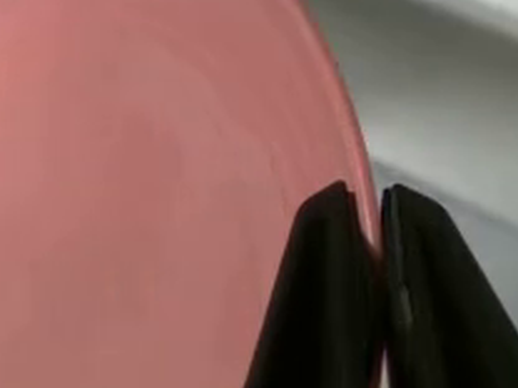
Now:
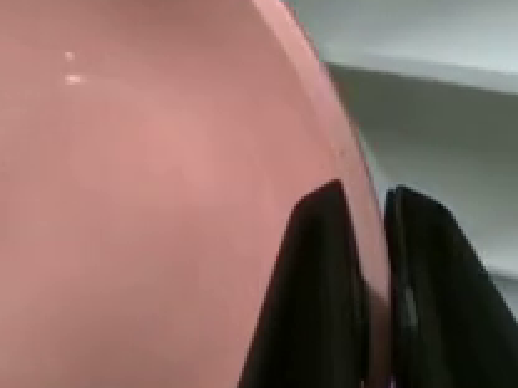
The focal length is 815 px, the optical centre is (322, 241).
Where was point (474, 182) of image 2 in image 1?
[329, 33]
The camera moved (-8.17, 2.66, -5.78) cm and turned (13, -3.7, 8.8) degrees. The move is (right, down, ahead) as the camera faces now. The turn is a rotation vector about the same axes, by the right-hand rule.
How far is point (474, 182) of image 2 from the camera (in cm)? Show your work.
In image 1: (329, 33)
Lens distortion: small
Corrected for the turn = (329, 33) rotated by (-13, 3.7, -8.8) degrees = (364, 219)
Shift in x = 364 - 474 = -110 px
Pixels from centre = 364 - 322 = 42 px
Depth = (focal length · move right - pixels from centre · move ahead) / shift = (815 · (-8.17) - 42 · (-5.78)) / (-110) = (-6658.55 - (-242.76)) / (-110) = -6415.79 / (-110) = 58.3 cm
